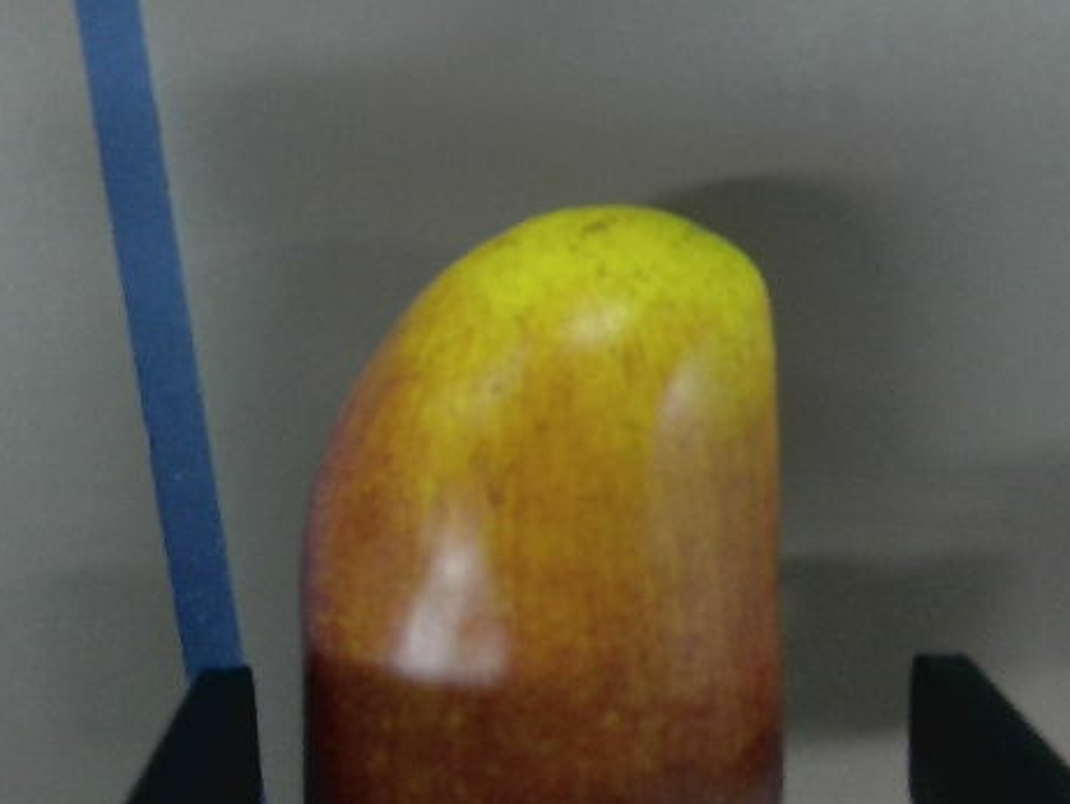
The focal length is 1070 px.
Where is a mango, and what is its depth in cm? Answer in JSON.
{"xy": [547, 552], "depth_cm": 11.7}
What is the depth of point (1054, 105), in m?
0.16
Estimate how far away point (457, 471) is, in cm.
11.8
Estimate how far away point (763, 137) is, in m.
0.16
